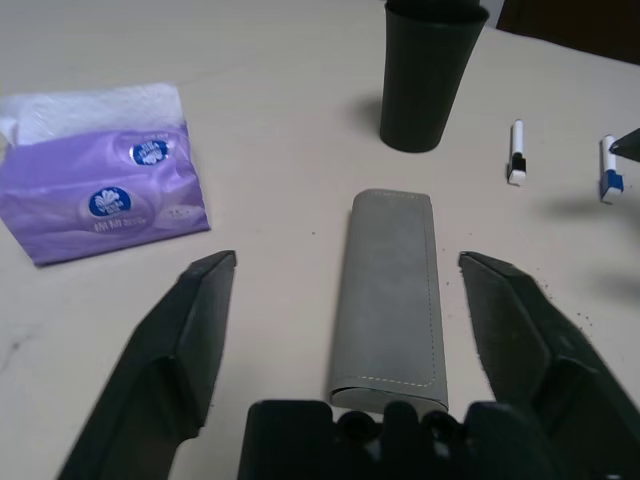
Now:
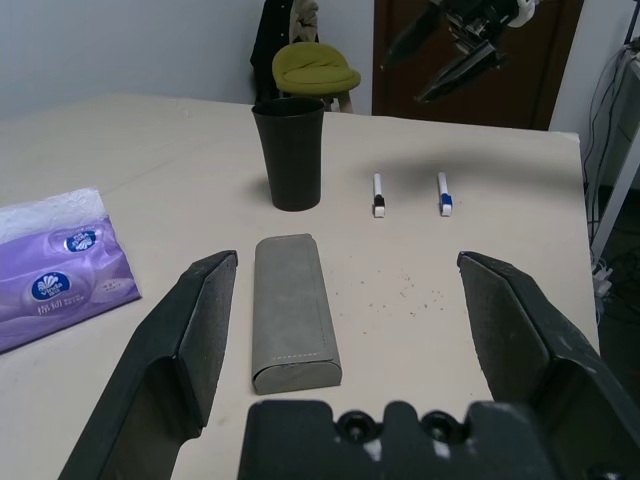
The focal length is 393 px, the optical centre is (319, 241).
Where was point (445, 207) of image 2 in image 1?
[611, 191]
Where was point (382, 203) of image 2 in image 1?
[522, 166]
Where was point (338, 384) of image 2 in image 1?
hidden
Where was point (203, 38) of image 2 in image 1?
out of view
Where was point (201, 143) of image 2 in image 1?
[304, 36]
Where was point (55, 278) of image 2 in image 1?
[115, 194]
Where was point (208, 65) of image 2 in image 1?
out of view
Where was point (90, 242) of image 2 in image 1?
[160, 156]
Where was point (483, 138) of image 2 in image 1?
out of view
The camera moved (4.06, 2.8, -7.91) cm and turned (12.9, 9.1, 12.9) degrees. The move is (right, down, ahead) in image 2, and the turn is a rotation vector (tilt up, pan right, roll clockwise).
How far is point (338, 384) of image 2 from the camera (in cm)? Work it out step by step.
Same point in image 1: hidden, so can't triangulate
Estimated depth: about 26.3 cm
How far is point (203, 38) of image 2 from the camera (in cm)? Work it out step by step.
Same point in image 1: out of view, so can't triangulate
Estimated depth: about 200.9 cm
